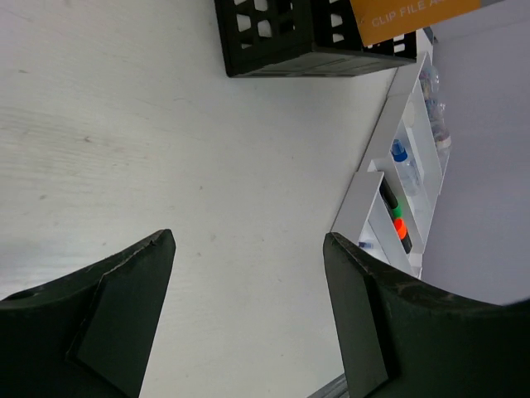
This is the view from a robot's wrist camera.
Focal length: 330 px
What's the depth of the tray @ (x=358, y=201) in this frame?
A) 43.9 cm
B) 90.6 cm
Answer: A)
how much do we shift the wrist sideways to center the fingers on the tray @ (x=358, y=201)
A) 13.8 cm left
B) 13.8 cm right
Answer: B)
